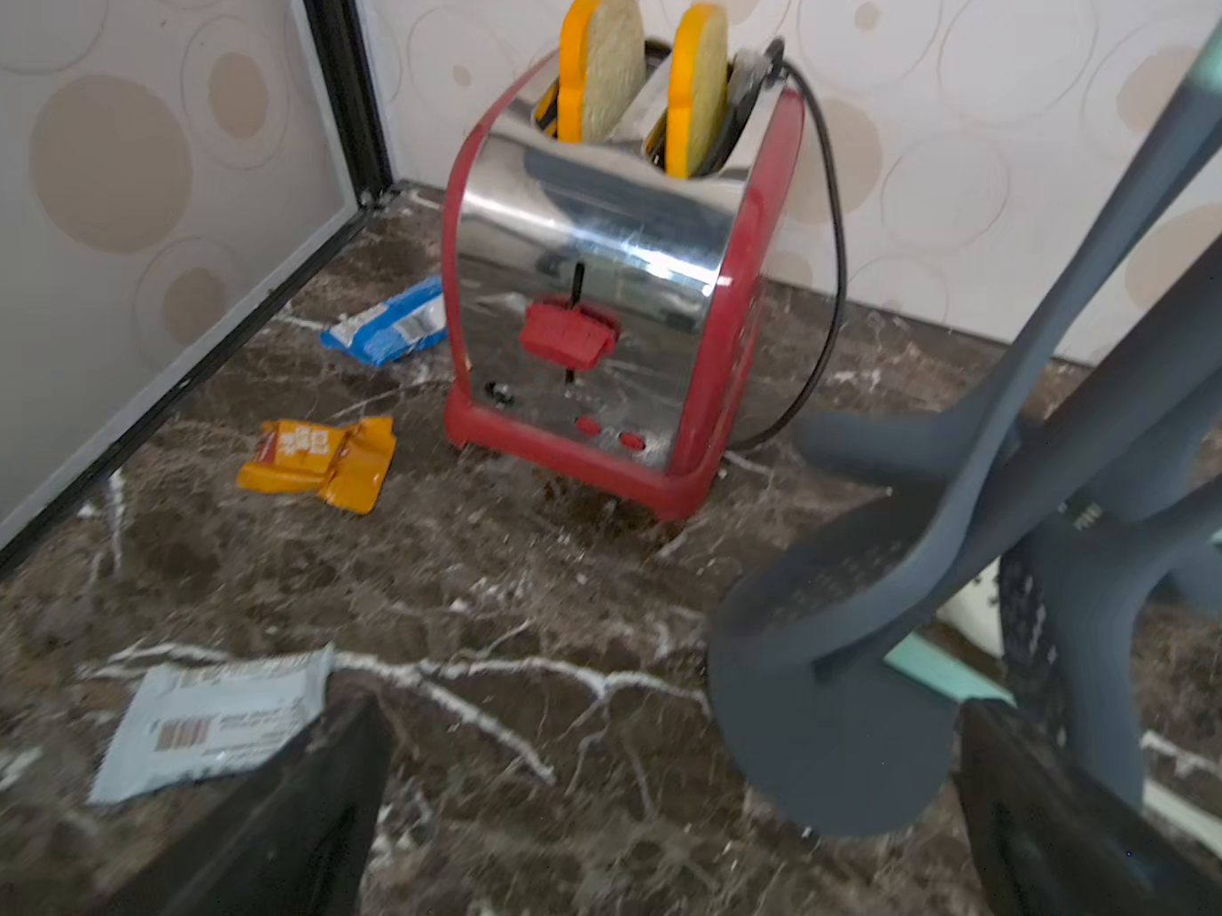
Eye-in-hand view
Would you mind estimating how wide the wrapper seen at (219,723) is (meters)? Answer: 0.049
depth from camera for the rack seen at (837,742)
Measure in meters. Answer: 0.313
